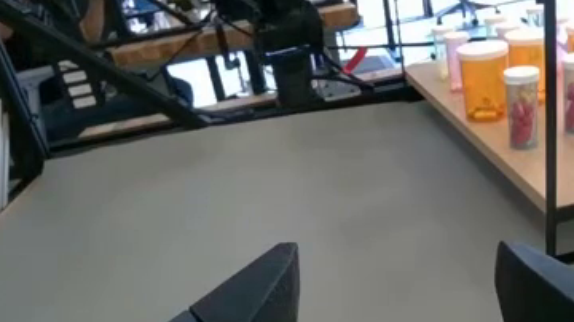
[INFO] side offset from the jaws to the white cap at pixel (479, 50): 10.3cm right
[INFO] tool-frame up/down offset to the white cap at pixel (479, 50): 0.4cm up
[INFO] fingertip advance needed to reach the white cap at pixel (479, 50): 39.5cm
